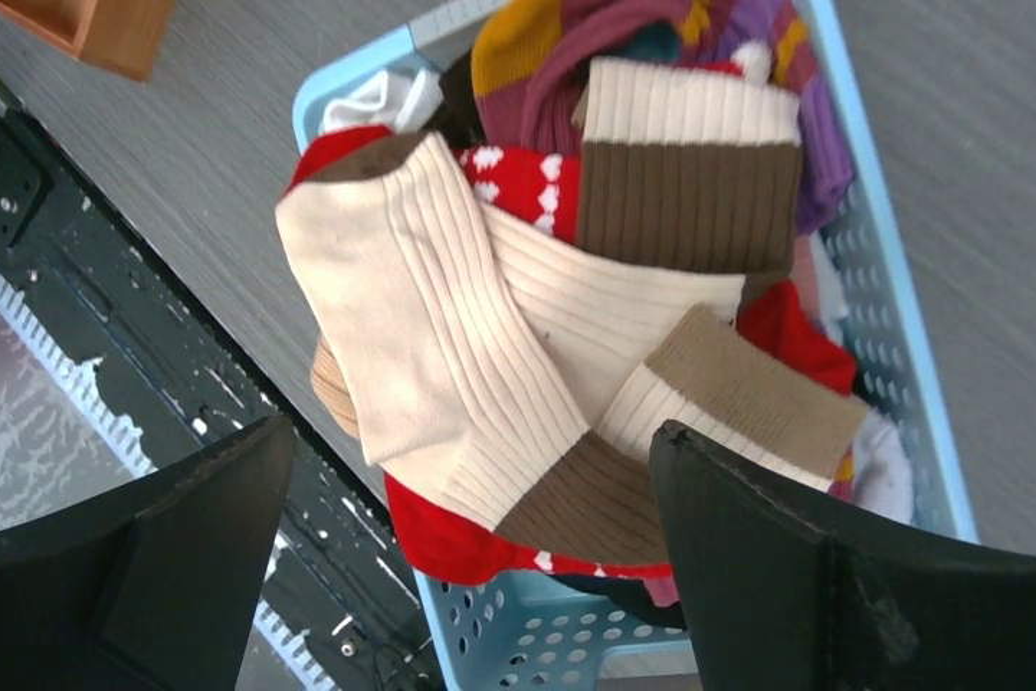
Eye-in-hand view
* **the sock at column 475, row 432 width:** 0.075 m
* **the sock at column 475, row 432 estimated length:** 0.182 m
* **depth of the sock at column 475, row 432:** 0.234 m
